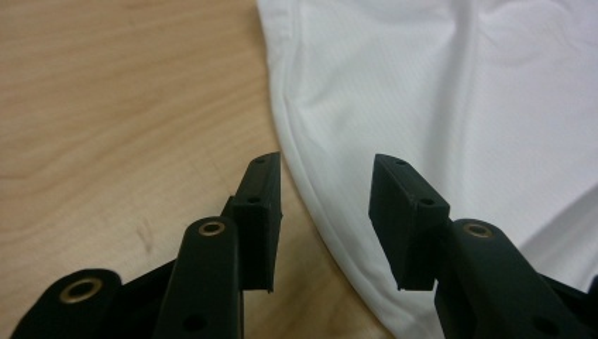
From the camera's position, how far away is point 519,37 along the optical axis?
0.205 metres

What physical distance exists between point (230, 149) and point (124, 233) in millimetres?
57

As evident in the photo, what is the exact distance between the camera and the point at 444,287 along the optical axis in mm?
71

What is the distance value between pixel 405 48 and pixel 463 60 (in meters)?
0.035

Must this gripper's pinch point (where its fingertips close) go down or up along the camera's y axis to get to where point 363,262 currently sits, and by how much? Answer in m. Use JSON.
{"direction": "down", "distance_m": 0.030}

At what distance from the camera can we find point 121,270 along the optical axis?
0.116m

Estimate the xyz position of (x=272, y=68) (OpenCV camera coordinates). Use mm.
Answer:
(-15, -59, 177)

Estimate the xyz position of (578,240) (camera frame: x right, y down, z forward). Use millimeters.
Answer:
(123, 31, 133)

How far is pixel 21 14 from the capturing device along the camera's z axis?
0.191 m

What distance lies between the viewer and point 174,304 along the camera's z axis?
51mm

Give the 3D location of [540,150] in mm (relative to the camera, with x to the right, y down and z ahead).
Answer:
(126, -10, 159)

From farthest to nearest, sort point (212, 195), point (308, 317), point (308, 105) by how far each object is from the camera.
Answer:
point (308, 105), point (212, 195), point (308, 317)

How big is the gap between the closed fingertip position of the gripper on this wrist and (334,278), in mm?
36

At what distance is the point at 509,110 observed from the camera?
0.559 ft

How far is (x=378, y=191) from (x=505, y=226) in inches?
3.09

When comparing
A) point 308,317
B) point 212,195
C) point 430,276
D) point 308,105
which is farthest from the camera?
point 308,105

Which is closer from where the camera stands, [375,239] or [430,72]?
[375,239]

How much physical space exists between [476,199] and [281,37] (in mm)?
143

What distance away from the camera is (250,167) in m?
0.096

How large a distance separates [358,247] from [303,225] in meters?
0.024

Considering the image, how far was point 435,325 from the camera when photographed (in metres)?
0.106

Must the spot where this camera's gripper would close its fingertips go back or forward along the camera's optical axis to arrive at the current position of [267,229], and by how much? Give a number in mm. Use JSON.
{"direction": "back", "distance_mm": 38}

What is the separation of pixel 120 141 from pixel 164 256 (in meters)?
0.063

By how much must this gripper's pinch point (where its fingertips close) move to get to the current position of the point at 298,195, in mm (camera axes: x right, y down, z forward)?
(-10, 4, 23)

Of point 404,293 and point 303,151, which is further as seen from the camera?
point 303,151

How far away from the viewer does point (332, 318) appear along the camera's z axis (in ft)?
0.368
